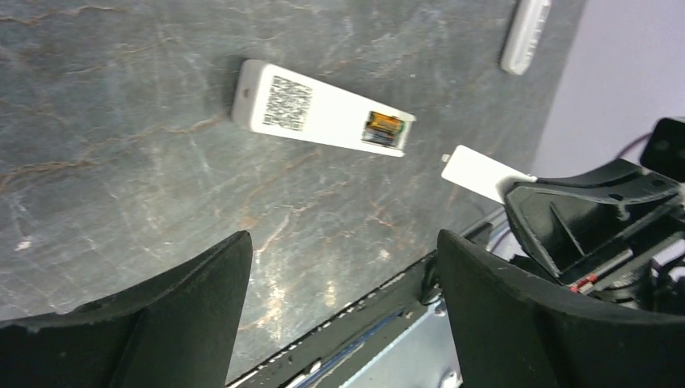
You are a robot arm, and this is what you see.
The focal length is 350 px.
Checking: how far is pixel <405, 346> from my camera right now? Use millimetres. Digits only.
518
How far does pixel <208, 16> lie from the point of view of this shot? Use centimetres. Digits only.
16.2
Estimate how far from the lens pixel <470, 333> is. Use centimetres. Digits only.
10.9
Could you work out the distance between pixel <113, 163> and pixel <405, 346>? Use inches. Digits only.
18.7
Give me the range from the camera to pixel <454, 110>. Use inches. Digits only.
14.5
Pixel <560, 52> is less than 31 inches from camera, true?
Yes.
